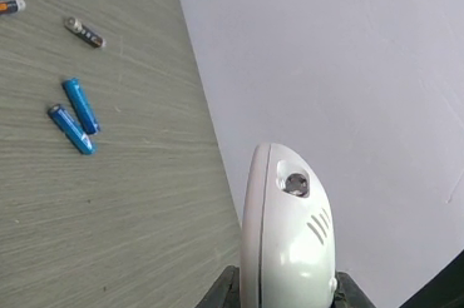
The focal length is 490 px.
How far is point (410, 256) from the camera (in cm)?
72.8
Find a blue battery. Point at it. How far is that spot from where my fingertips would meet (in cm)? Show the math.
Where the fingertips would meet: pixel (288, 282), depth ~ 14.9 cm
Blue battery: pixel (70, 87), depth ~ 36.2 cm
Ahead = object depth - fingertip depth = 36.2 - 14.9 = 21.3 cm
Right of the fingertips ~ -16.6 cm
Down from the fingertips ~ -11.8 cm
Distance = sqrt(ahead**2 + right**2 + down**2) = sqrt(21.3**2 + (-16.6)**2 + (-11.8)**2) = 29.5 cm
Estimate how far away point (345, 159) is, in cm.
72.3
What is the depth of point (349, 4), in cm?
70.0
